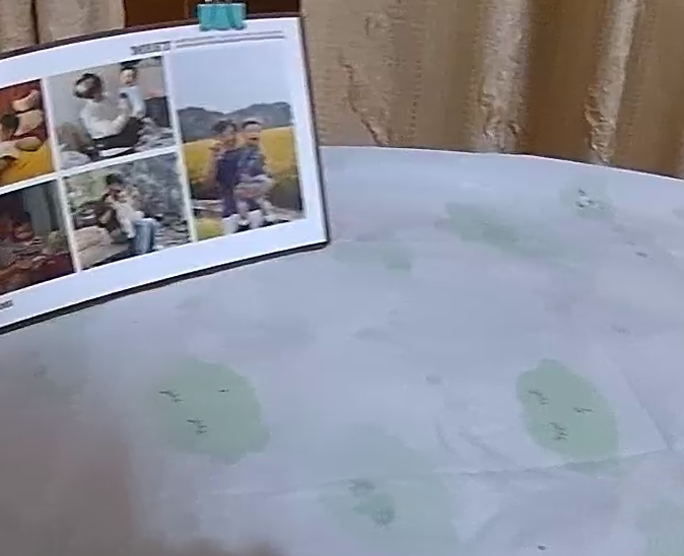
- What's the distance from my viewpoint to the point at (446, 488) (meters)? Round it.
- ~0.21 meters
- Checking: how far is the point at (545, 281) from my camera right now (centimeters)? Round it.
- ~36 centimeters
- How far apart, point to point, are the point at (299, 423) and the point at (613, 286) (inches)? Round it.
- ~9 inches
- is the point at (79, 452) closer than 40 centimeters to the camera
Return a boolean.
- true
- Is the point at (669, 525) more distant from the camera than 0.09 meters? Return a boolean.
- true
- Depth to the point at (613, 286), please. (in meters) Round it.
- ~0.36 meters
